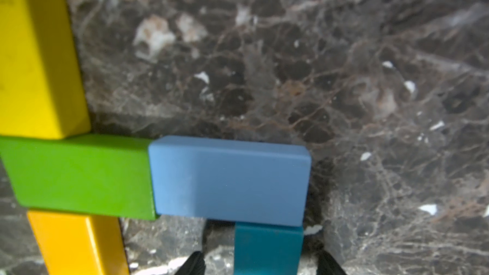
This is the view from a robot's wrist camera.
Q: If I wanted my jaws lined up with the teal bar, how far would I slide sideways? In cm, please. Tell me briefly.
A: 0.3 centimeters to the right.
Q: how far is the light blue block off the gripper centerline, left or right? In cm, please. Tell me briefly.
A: From here, 1.2 centimeters to the left.
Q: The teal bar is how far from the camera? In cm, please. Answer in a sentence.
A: It's roughly 8.4 centimeters from the lens.
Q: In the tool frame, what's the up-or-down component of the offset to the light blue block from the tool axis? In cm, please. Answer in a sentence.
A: Go 4.7 centimeters up.
